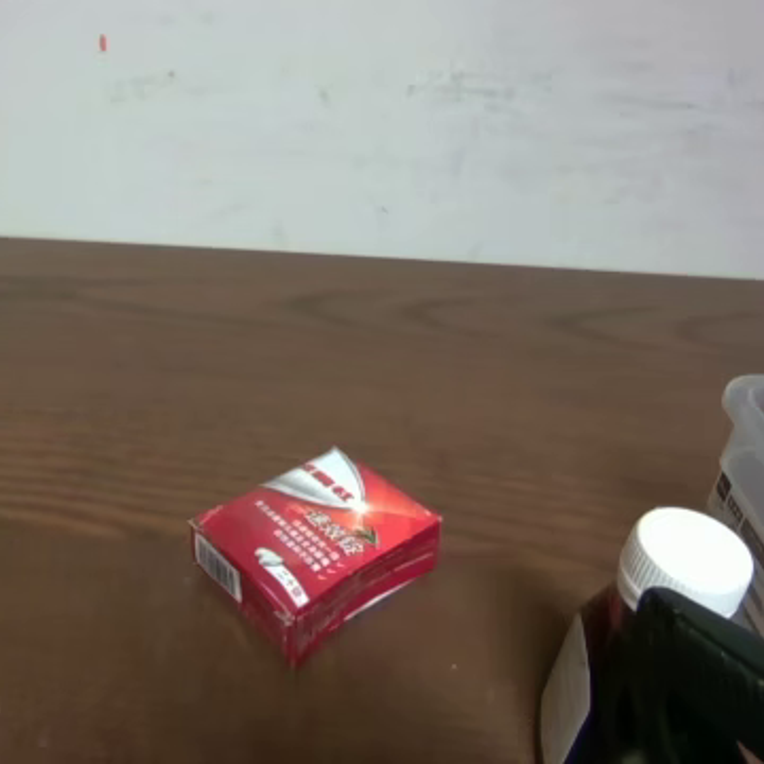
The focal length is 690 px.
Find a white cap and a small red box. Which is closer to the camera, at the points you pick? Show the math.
White cap: pixel (690, 557), depth ≈ 18.2 cm
Small red box: pixel (315, 550), depth ≈ 27.8 cm
Comparison: 18.2 < 27.8
Closer: white cap
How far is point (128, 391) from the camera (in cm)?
43.6
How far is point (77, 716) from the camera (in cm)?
25.6
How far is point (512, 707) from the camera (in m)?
0.26
